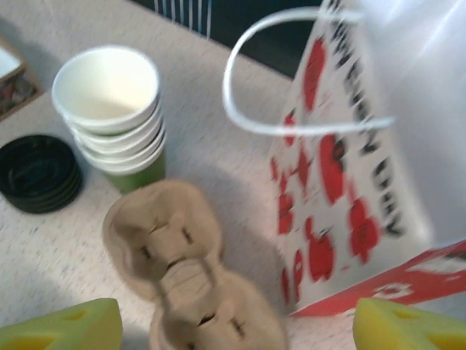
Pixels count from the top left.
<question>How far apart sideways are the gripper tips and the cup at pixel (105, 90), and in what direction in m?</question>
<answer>Left 0.123 metres</answer>
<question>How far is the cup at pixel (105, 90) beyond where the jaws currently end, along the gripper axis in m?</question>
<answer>0.256 metres</answer>
